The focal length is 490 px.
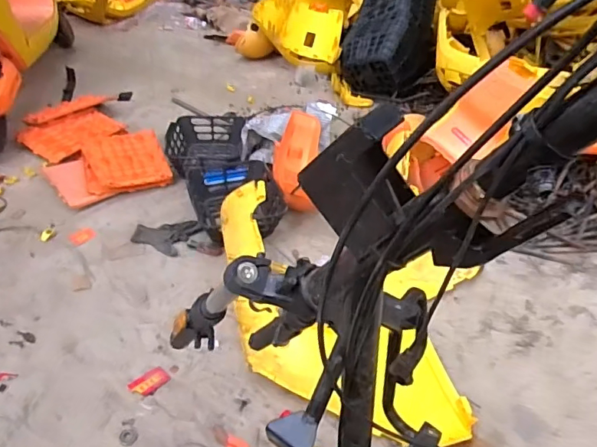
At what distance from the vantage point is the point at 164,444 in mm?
987

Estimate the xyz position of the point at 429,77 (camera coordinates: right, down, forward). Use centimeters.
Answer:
(62.9, -70.1, 231.8)

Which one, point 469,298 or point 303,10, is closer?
point 469,298

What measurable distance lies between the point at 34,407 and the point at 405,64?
1984 mm

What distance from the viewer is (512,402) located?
1097mm

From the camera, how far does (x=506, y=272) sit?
1400 mm

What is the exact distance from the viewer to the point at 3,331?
1.20 meters

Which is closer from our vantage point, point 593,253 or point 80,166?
point 593,253

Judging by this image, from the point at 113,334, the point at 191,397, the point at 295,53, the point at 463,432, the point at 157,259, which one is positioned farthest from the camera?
the point at 295,53

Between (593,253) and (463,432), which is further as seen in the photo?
(593,253)

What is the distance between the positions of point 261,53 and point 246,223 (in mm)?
1526

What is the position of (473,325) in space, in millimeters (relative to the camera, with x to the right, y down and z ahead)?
(450, 263, 1241)

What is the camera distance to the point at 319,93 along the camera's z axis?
2.39m

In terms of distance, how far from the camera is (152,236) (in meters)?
1.48

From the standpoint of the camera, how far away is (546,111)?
264mm

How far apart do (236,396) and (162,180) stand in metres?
0.90

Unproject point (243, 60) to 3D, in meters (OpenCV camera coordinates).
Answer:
(-0.305, -0.905, 2.698)

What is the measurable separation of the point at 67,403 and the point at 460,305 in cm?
97.2

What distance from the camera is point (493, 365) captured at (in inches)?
45.97

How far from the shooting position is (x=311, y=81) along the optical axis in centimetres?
244.2

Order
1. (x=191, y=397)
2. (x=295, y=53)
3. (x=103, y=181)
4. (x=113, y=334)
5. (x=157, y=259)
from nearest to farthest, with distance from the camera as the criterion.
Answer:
(x=191, y=397) → (x=113, y=334) → (x=157, y=259) → (x=103, y=181) → (x=295, y=53)

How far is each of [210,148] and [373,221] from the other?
5.194 ft

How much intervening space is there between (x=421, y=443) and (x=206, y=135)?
4.928ft
